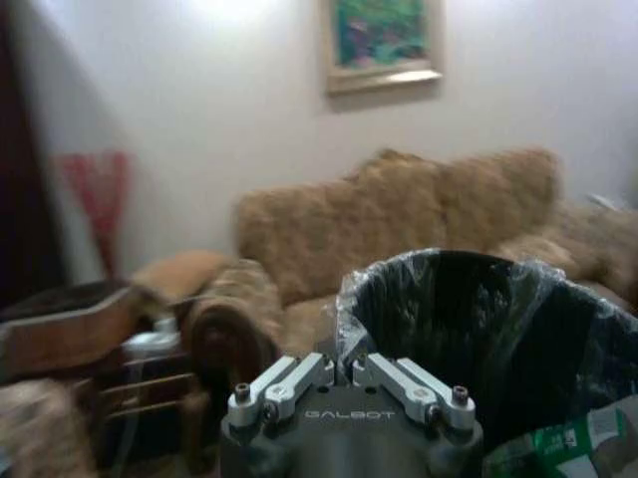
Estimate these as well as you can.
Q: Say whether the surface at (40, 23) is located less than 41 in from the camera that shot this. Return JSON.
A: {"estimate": false}
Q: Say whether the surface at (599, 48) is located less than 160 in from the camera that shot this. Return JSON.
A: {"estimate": true}
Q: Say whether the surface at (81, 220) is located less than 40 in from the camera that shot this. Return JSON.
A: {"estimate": false}
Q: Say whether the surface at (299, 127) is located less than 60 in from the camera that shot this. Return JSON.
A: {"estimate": false}
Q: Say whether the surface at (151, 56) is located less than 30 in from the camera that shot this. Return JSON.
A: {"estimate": false}
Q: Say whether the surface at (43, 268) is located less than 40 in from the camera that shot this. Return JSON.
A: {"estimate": false}
